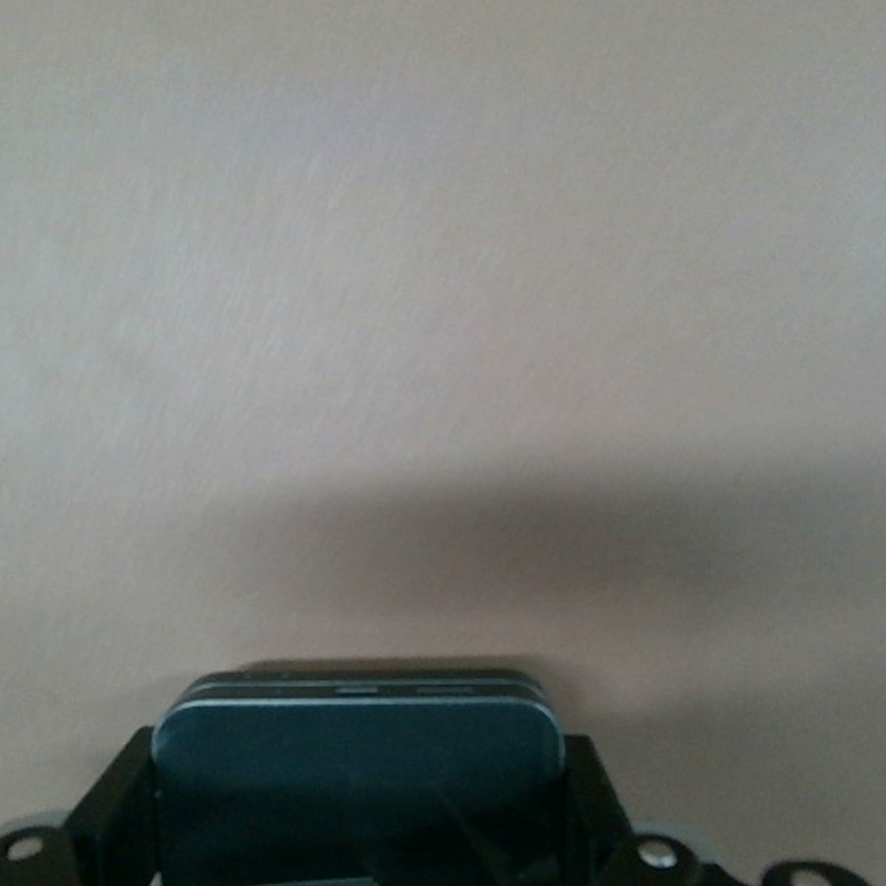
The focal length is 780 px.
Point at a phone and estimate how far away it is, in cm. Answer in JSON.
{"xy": [352, 813], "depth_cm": 13.7}
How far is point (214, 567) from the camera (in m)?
0.159
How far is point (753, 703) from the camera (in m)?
0.161
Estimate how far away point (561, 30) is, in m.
0.153
